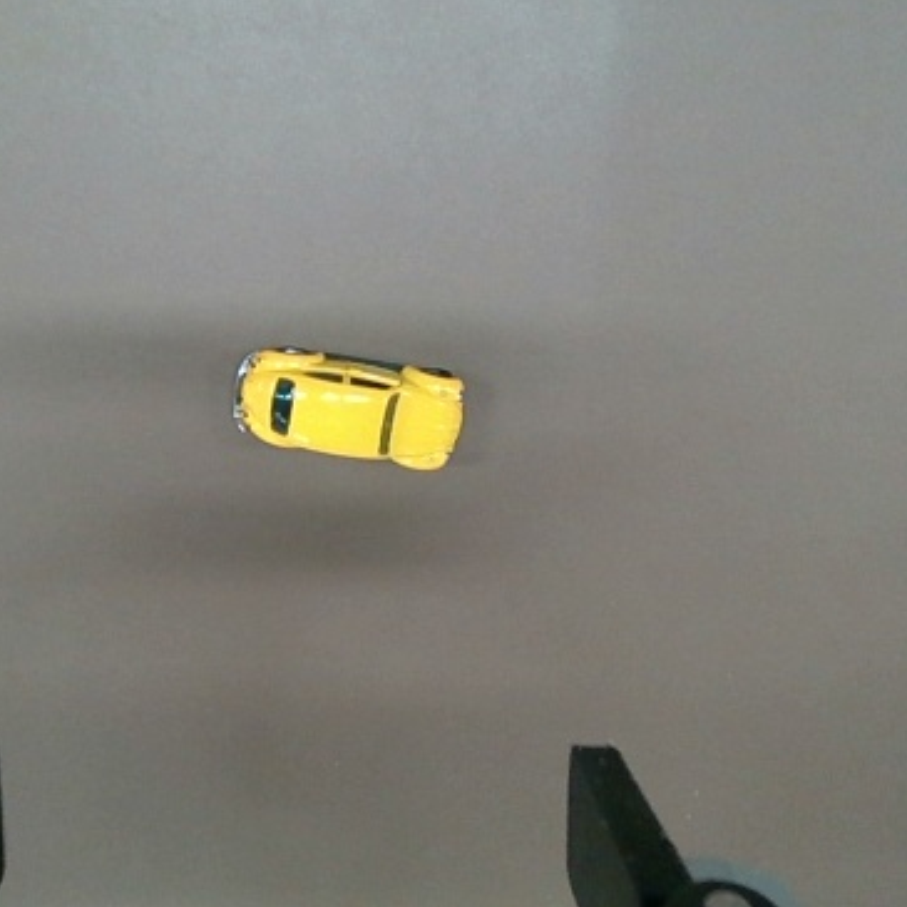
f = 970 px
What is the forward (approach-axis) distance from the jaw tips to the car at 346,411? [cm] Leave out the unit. 28.2
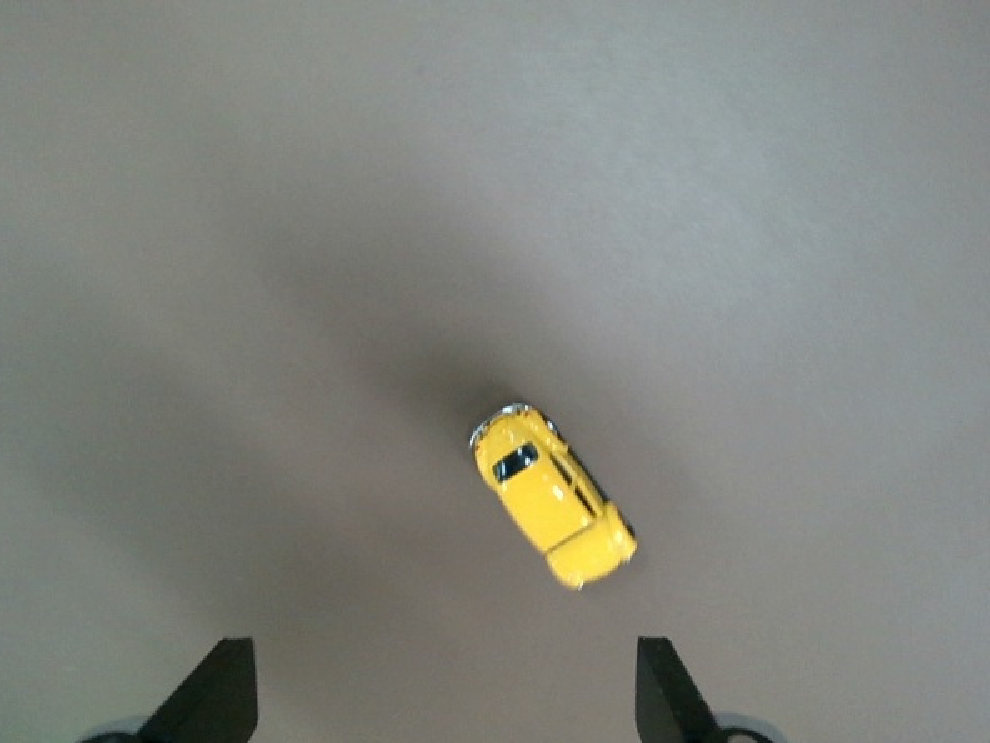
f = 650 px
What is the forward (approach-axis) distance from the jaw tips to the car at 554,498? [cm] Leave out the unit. 16.6
